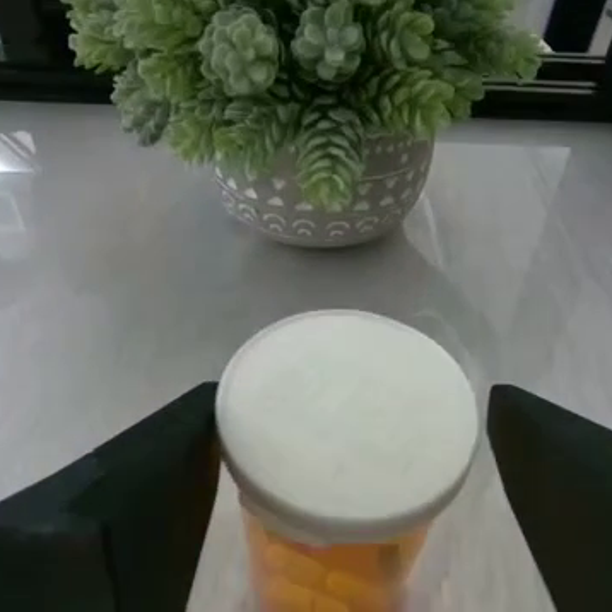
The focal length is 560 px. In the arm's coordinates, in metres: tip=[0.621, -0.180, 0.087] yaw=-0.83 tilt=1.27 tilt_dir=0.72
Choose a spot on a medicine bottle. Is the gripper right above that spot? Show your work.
Medicine bottle: pixel (346, 423)
Going straight down, the gripper lands at: (360, 406)
Gap right in the image ≈ -0.005 m
Gap up in the image ≈ -0.016 m
Image right, in the arm's axes = (cos(yaw), sin(yaw)) = (cos(-0.83), sin(-0.83)) = (0.675, -0.738)
Image up, in the arm's axes = (-sin(yaw), cos(yaw)) = (0.738, 0.675)
Move = gap right * image right + gap up * image up = -0.005 * (0.675, -0.738) + (-0.016) * (0.738, 0.675) = (-0.015, -0.007) m
Goal = tip + move = (0.621, -0.180) + (-0.015, -0.007) = (0.606, -0.187) m
Distance to move = sqrt((-0.015)^2 + (-0.007)^2) = 0.017 m
Lined up (within 0.02 m)? 0.017 < 0.02, so yes
